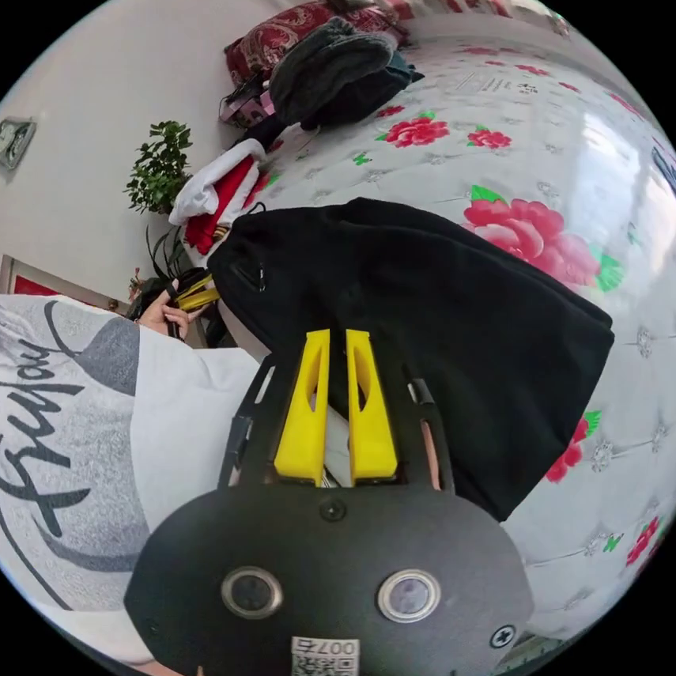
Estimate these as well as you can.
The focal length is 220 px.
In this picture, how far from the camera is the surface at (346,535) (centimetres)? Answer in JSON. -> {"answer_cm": 3.9}
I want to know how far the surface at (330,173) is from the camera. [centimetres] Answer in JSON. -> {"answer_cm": 43.2}
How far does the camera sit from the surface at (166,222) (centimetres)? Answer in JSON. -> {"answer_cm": 100.4}
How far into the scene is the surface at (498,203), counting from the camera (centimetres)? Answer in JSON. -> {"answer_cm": 23.7}
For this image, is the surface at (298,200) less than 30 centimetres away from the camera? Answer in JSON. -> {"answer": false}
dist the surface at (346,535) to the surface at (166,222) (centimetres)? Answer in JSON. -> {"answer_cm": 161.1}
